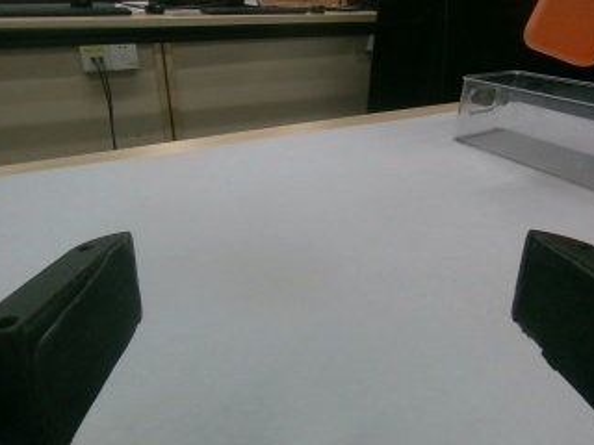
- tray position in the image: x=578, y=139
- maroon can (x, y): No maroon can in view
